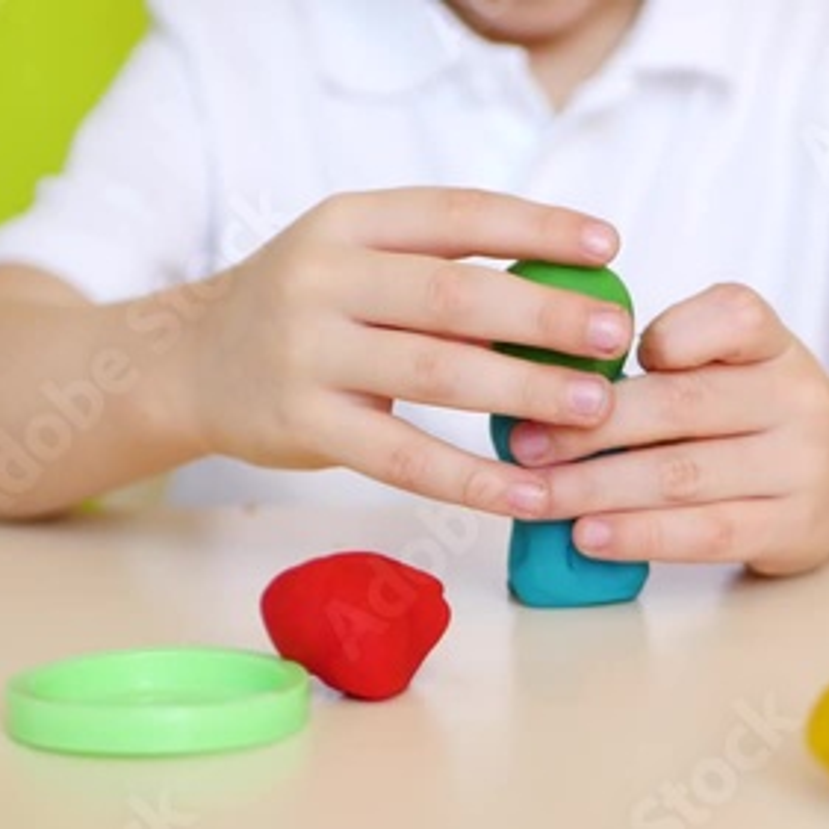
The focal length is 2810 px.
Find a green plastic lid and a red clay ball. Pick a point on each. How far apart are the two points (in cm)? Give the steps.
Green plastic lid: at (157, 703), depth: about 67.3 cm
Red clay ball: at (355, 621), depth: about 69.6 cm
Gap in the image plane: about 4.9 cm
Depth gap = 69.6 - 67.3 = 2.3 cm
Distance = sqrt(gap in the image plane^2 + depth gap^2) = sqrt(4.9^2 + 2.3^2) = 5.4 cm
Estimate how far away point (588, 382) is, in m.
0.780
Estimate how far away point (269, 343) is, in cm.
83.0
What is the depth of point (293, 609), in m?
0.709
